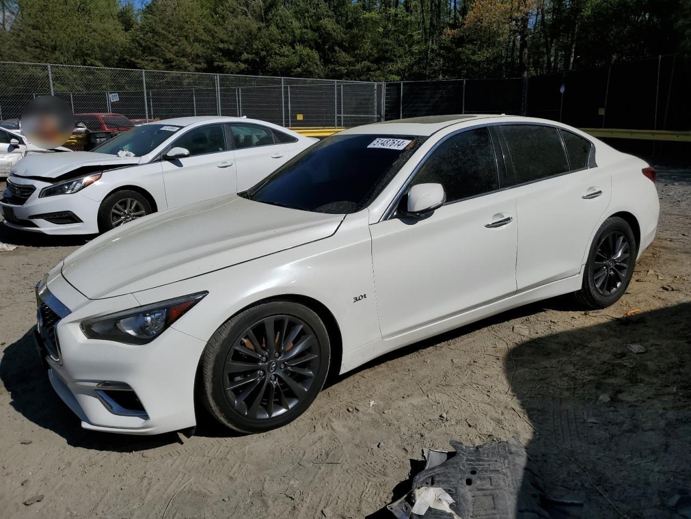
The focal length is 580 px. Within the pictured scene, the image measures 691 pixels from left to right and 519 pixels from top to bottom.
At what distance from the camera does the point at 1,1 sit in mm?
46219

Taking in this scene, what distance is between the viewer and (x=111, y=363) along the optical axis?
2.77m

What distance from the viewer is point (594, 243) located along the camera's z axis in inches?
174

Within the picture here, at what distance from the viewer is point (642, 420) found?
3150 millimetres

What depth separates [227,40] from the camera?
4284 cm

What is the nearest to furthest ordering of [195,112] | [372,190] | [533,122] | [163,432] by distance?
[163,432] < [372,190] < [533,122] < [195,112]

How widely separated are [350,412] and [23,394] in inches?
80.6

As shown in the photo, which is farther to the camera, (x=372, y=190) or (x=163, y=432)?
(x=372, y=190)

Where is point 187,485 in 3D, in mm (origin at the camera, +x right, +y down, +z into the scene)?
(-753, 1075, 2785)

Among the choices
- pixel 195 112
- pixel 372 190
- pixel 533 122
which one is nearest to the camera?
pixel 372 190

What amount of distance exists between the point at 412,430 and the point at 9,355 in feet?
9.65

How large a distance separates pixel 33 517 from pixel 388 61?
40.6 meters

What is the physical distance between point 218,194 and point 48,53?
42205 mm

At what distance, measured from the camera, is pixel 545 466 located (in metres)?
2.79

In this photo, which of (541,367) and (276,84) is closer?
(541,367)

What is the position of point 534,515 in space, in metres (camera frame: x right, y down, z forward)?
(0.77, 1.04, 2.37)

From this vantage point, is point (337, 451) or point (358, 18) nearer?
point (337, 451)

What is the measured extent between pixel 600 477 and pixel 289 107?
2028cm

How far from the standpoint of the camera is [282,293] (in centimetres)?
298

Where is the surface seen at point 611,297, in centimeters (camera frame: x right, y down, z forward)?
(214, 30, 468)

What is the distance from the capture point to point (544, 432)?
3.09 meters

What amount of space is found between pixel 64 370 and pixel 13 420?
76 centimetres

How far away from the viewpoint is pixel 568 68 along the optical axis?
29828mm
